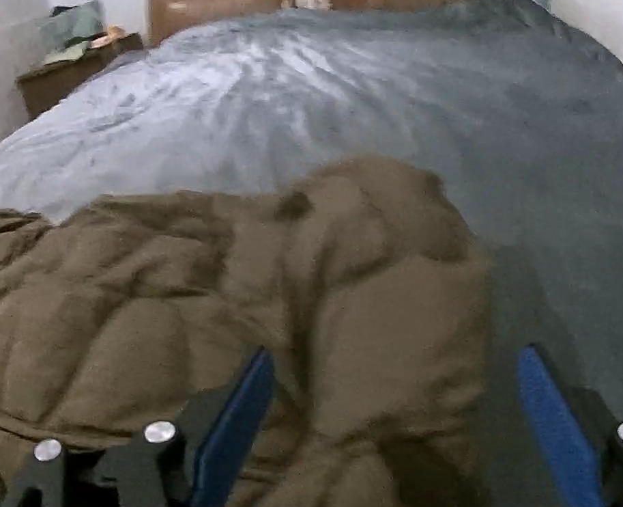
**How far does the point at (135, 296) lie from the point of view of this shot in inches? Return JSON.**
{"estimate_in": 8.7}

**Distance of the point at (77, 329) from the lens in inches? Return JSON.**
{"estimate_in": 7.8}

**Find the real distance, not the image one, between the point at (169, 164) and the point at (154, 343). Report lengths in inches. Return JSON.**
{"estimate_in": 18.6}

**How far do you reckon the point at (235, 464) is from the point at (77, 329) in inches? Return JSON.**
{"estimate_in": 6.3}

**distance the point at (612, 227) and the point at (135, 296)
Report lengths in inches. Return JSON.**
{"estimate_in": 16.9}

**Need the closer of the point at (169, 164) and the point at (183, 319) to the camera. Return JSON.**
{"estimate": "point at (183, 319)"}

